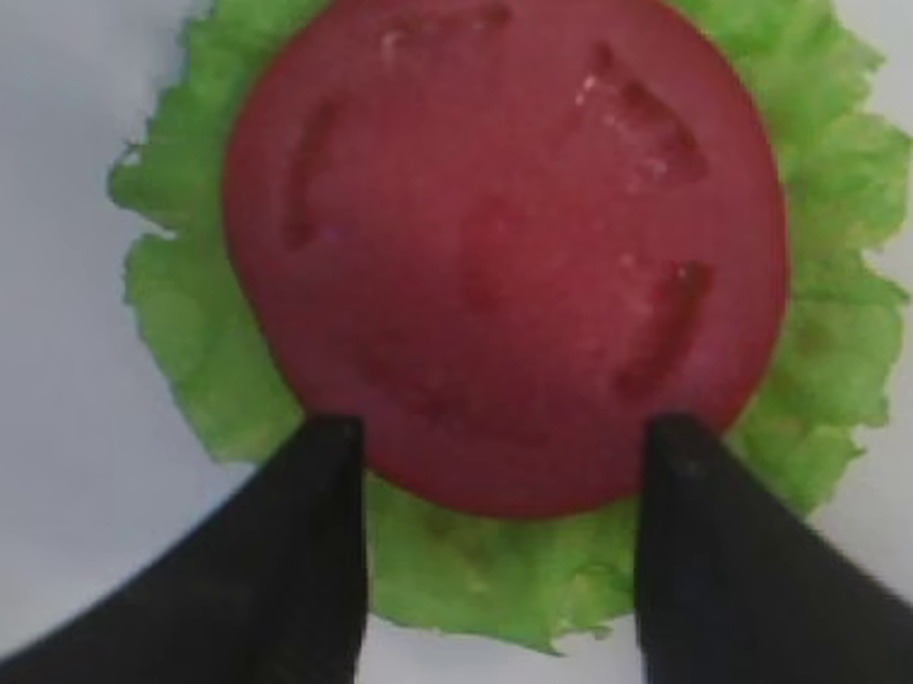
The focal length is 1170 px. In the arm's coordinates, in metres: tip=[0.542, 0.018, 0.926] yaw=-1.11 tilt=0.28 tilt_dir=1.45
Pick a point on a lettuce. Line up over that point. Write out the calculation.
Lettuce: at (528, 586)
Going straight down, the gripper lands at: (585, 411)
Offset right in the image ≈ -0.010 m
Offset up in the image ≈ -0.031 m
Image right, in the arm's axes = (cos(yaw), sin(yaw)) = (cos(-1.11), sin(-1.11)) = (0.445, -0.896)
Image up, in the arm's axes = (-sin(yaw), cos(yaw)) = (0.896, 0.445)
Move = offset right · image right + offset up · image up = -0.010 · (0.445, -0.896) + (-0.031) · (0.896, 0.445) = (-0.032, -0.005) m
New position = tip + move = (0.542, 0.018) + (-0.032, -0.005) = (0.510, 0.013) m
Distance to move = √((-0.032)² + (-0.005)²) = 0.032 m
Lined up to begin with (within 0.02 m)? 0.032 ≥ 0.02, so no
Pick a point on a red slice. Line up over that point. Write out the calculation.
Red slice: at (507, 232)
Going straight down, the gripper lands at: (585, 411)
Offset right in the image ≈ -0.012 m
Offset up in the image ≈ 0.026 m
Image right, in the arm's axes = (cos(yaw), sin(yaw)) = (cos(-1.11), sin(-1.11)) = (0.445, -0.896)
Image up, in the arm's axes = (-sin(yaw), cos(yaw)) = (0.896, 0.445)
Move = offset right · image right + offset up · image up = -0.012 · (0.445, -0.896) + 0.026 · (0.896, 0.445) = (0.018, 0.022) m
New position = tip + move = (0.542, 0.018) + (0.018, 0.022) = (0.560, 0.040) m
Distance to move = √(0.018² + 0.022²) = 0.028 m
Lined up to begin with (within 0.02 m)? 0.028 ≥ 0.02, so no
